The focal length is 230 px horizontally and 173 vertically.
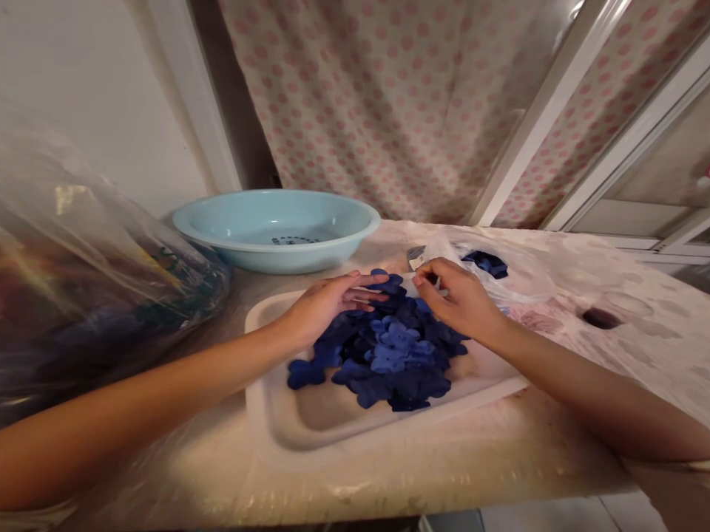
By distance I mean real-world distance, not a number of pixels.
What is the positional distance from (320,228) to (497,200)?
544 mm

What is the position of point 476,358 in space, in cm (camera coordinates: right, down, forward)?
(16.3, 16.6, 29.6)

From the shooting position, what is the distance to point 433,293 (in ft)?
0.740

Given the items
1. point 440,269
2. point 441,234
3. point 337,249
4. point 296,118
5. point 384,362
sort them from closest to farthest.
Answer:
point 440,269
point 384,362
point 441,234
point 337,249
point 296,118

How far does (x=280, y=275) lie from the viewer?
1.434 feet

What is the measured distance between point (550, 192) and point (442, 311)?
93.2cm

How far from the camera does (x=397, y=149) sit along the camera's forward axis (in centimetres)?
68.1

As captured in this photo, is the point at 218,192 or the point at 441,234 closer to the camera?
the point at 441,234

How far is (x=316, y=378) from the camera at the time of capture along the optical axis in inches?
10.43

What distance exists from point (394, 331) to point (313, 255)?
197mm

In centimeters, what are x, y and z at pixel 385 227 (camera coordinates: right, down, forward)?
(9.3, -15.2, 67.8)

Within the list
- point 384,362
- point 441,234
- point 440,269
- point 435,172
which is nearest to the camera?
point 440,269

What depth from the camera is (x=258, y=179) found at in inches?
31.19

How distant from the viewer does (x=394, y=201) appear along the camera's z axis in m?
0.807

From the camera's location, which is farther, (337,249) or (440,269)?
(337,249)

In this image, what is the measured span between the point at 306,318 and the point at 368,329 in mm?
113

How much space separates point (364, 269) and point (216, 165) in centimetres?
54.7

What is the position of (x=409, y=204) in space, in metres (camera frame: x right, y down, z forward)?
(0.203, -0.299, 0.840)

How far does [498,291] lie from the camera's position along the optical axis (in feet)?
1.047

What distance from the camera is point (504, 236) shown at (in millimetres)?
674

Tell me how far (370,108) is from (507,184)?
0.459 m

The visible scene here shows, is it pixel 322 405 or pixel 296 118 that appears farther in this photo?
pixel 296 118

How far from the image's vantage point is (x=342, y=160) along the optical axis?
705 millimetres
